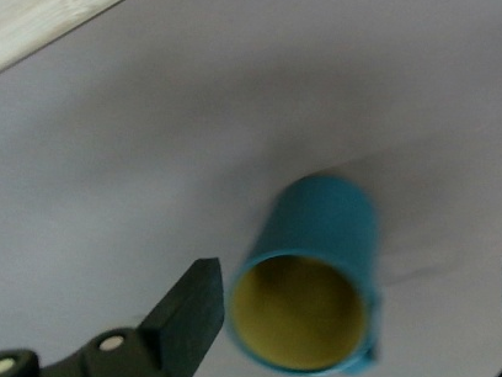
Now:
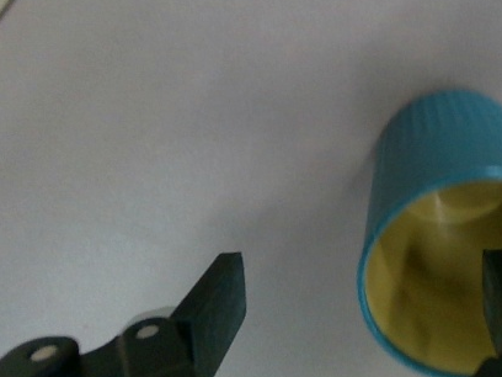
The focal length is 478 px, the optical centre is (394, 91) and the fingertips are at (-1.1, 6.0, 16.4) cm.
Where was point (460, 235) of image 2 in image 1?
[299, 282]
